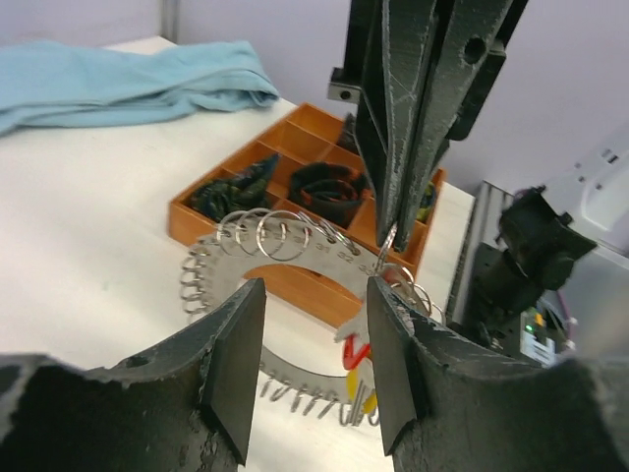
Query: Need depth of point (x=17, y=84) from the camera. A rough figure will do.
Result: 472 millimetres
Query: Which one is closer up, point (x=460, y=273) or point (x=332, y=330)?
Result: Point (x=332, y=330)
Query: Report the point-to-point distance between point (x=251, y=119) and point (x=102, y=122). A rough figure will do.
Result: 226 millimetres
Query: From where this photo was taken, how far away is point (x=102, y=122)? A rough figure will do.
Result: 512 millimetres
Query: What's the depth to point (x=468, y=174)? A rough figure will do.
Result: 731 millimetres
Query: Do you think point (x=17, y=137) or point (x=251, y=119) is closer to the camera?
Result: Point (x=17, y=137)
